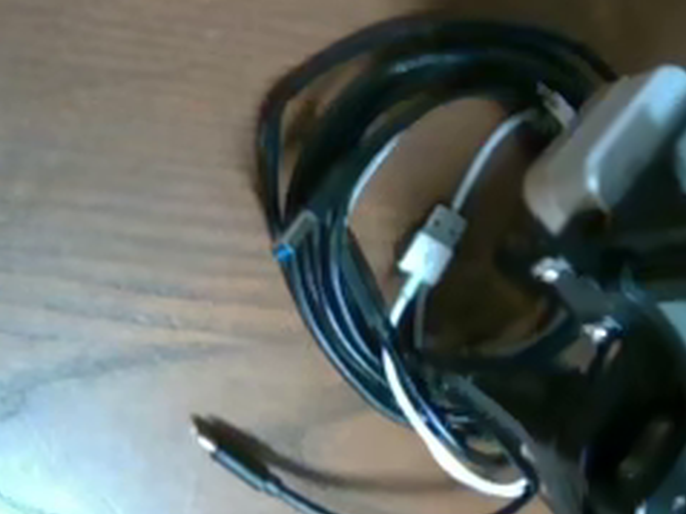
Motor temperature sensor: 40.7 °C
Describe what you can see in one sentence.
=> A blurry view shows a looped bundle of black and white cables, with a pale blocky object beside it and dark equipment at the right, on a brown wood-grain surface.
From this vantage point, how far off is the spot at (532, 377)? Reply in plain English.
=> The depth is 0.260 m.
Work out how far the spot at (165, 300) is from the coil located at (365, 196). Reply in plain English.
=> About 0.076 m.
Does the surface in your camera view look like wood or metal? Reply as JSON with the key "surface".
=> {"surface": "wood"}
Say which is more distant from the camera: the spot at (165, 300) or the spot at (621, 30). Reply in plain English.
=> Farther: the spot at (621, 30)
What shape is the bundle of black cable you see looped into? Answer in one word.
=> Round
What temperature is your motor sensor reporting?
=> My motor temperature sensor reads 40.7 °C.
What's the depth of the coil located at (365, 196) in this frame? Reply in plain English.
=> 0.317 m.
